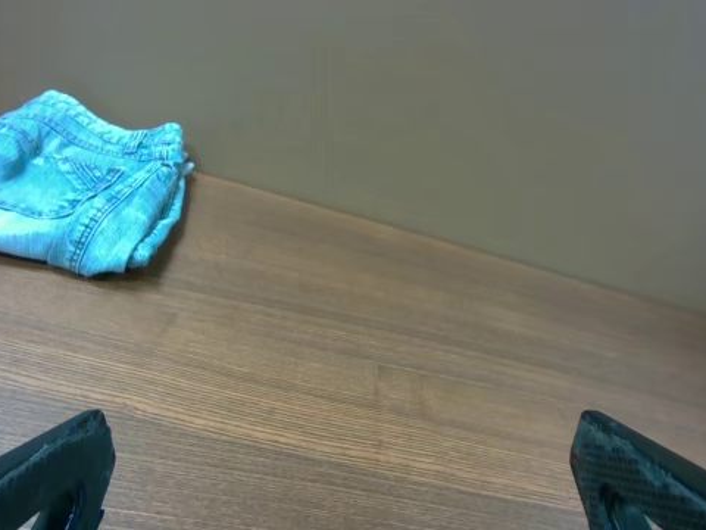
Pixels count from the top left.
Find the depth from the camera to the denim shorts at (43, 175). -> ~42.9 centimetres
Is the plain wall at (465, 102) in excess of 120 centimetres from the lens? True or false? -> false
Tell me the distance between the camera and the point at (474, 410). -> ~37.6 centimetres
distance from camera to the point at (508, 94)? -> ~53.9 centimetres
